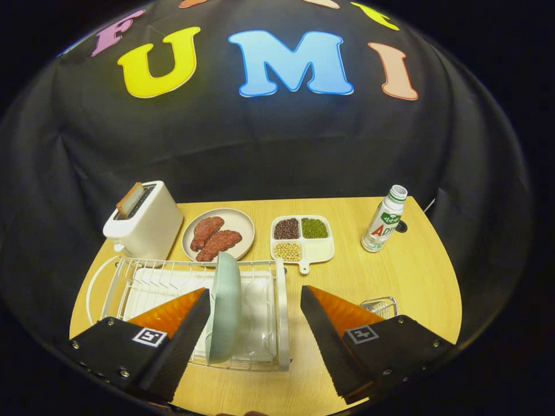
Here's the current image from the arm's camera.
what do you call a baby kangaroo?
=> a joey
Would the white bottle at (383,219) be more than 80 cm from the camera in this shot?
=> No.
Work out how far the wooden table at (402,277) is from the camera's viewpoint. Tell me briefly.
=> It's roughly 35.4 cm from the lens.
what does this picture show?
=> a gripper's view of a wooden table with a toaster, some food, a bottle and a dish rack, with colorful letters on a black curtain behind it.
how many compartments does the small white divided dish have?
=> four compartments
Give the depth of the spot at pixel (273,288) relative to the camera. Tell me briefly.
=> The spot at pixel (273,288) sits about 35.3 cm away.
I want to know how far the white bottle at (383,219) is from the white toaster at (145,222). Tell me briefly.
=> It's about 51.8 cm.
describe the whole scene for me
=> a light wooden table stands in front of a black curtain with big colorful letters on it. on the table are a white toaster with bread in it, a round plate with brown pieces of food, a divided white dish with beans or grains, a white bottle and a wire dish rack holding a pale green dish. two dark gripper fingers with orange parts reach in from the bottom.
